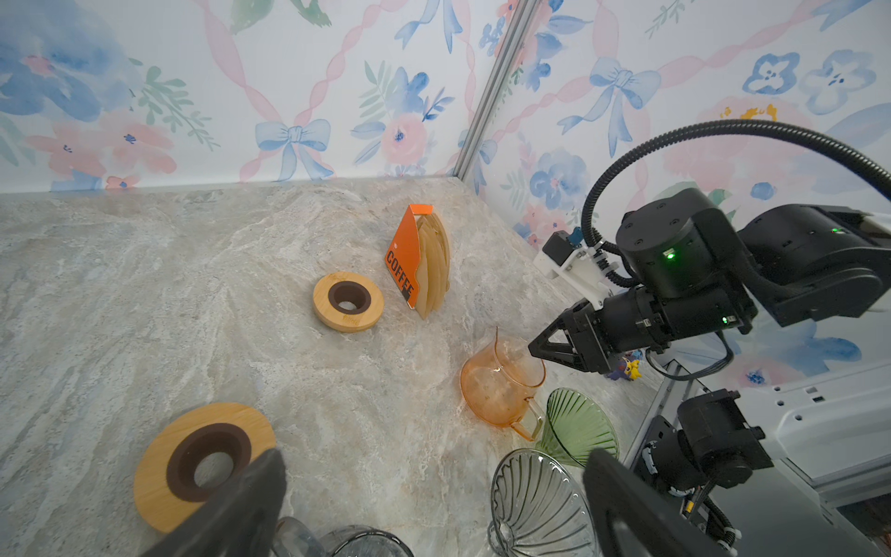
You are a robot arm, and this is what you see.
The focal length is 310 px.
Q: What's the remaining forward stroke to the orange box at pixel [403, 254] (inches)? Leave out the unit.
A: 16.8
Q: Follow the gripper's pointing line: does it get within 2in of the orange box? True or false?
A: False.
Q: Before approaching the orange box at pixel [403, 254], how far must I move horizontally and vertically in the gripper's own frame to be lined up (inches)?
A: 2.0 to the left, 4.0 down
